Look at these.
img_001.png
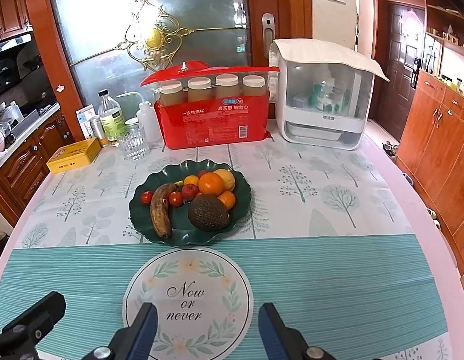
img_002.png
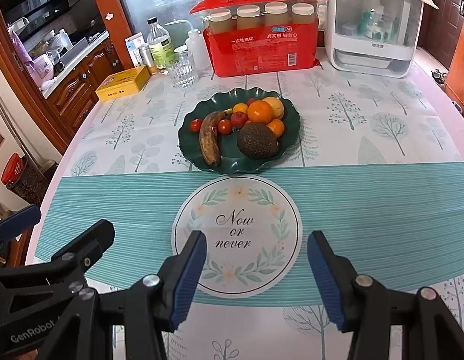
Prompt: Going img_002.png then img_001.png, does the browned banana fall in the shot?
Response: yes

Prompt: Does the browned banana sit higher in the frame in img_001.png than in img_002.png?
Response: no

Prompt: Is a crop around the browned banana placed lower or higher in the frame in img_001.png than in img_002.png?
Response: lower

